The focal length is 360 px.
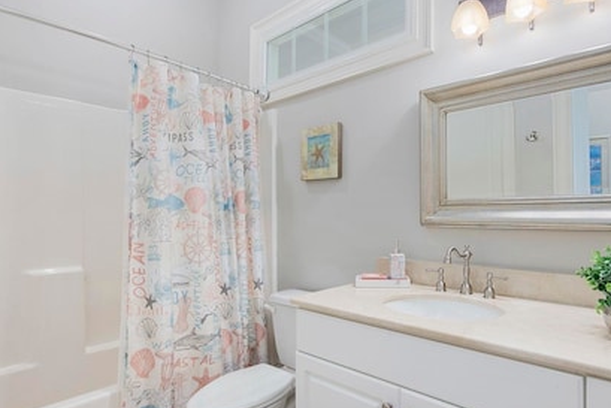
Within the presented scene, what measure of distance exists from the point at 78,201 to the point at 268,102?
3.92ft

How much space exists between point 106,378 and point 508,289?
220cm

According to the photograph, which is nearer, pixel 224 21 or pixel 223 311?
pixel 223 311

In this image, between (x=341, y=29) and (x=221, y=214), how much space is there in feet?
3.77

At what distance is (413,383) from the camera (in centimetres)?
96

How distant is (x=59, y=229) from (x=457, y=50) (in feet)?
7.21

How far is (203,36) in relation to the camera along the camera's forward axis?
2.76 meters

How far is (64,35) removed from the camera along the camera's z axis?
2.27 meters

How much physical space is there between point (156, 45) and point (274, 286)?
1.74m

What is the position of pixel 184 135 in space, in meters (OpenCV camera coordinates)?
(-0.55, -0.32, 1.82)

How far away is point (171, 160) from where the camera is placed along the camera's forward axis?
177cm

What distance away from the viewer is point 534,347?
2.48 ft

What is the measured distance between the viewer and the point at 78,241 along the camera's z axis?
220cm

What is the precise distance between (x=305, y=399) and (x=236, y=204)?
1.05 metres

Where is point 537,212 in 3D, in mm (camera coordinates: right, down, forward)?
(820, 32, 1172)

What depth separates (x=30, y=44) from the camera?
7.10ft

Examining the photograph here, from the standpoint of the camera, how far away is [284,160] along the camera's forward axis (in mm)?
2214

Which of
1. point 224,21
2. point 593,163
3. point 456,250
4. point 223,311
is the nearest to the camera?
point 593,163

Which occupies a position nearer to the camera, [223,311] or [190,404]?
[190,404]

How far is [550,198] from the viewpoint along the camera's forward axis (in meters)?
1.14

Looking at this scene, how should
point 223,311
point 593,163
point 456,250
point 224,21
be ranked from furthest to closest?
point 224,21
point 223,311
point 456,250
point 593,163

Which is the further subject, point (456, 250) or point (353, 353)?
point (456, 250)

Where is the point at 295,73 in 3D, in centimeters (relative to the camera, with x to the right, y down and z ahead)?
(-4, -75, 218)
